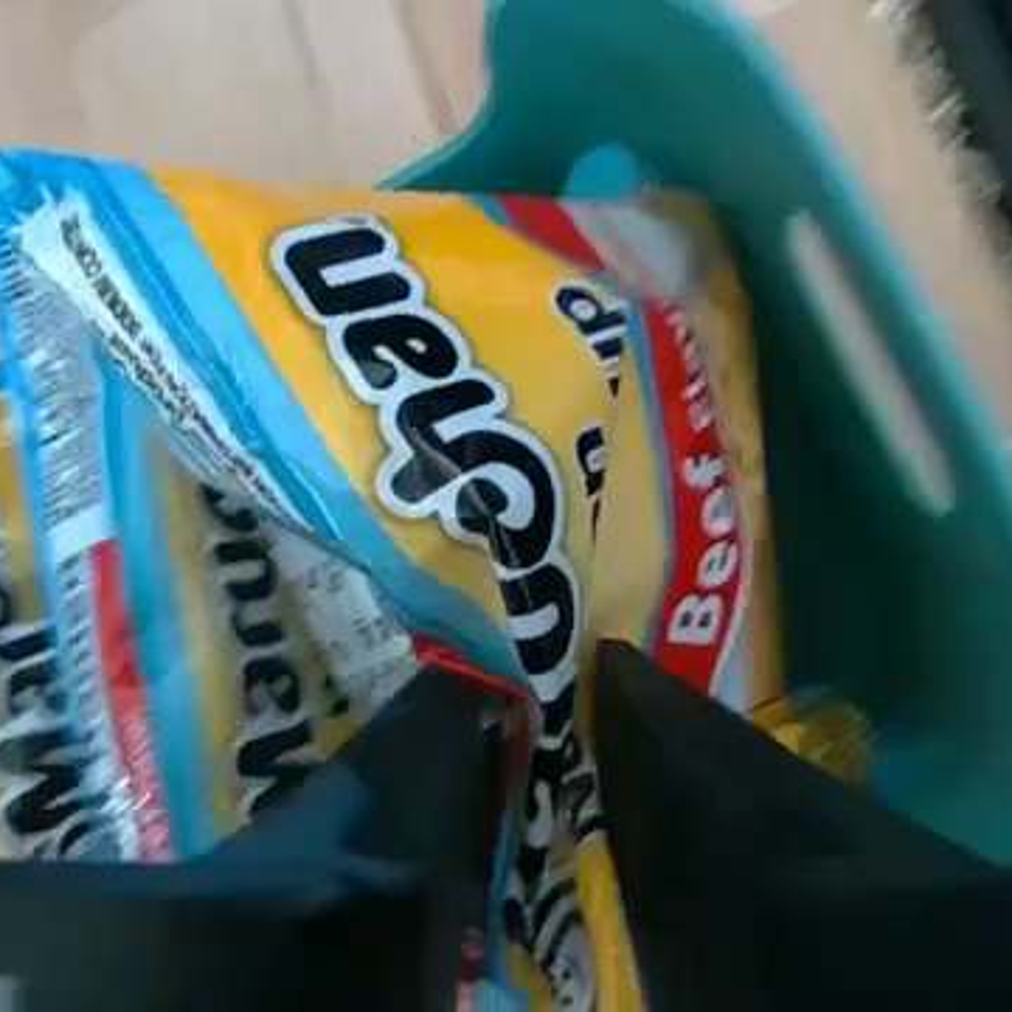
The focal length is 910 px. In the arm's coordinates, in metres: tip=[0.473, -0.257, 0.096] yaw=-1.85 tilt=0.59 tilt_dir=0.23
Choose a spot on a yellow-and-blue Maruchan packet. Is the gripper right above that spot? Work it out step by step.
Yellow-and-blue Maruchan packet: pixel (468, 479)
Going straight down, the gripper lands at: (531, 674)
Error right in the image ≈ -0.001 m
Error up in the image ≈ 0.019 m
Image right, in the arm's axes = (cos(yaw), sin(yaw)) = (cos(-1.85), sin(-1.85)) = (-0.276, -0.961)
Image up, in the arm's axes = (-sin(yaw), cos(yaw)) = (0.961, -0.276)
Move = error right × image right + error up × image up = -0.001 × (-0.276, -0.961) + 0.019 × (0.961, -0.276) = (0.019, -0.004) m
Target = tip + move = (0.473, -0.257) + (0.019, -0.004) = (0.492, -0.261) m
Distance to move = √(0.019² + (-0.004)²) = 0.019 m
Lined up (within 0.02 m)? 0.019 < 0.02, so yes
